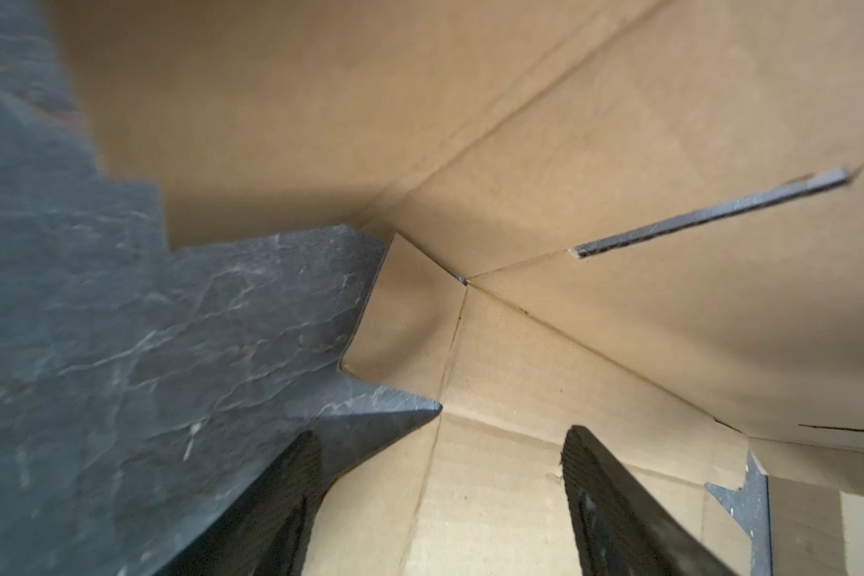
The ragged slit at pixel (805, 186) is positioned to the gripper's right.
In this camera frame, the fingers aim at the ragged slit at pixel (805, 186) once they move up.
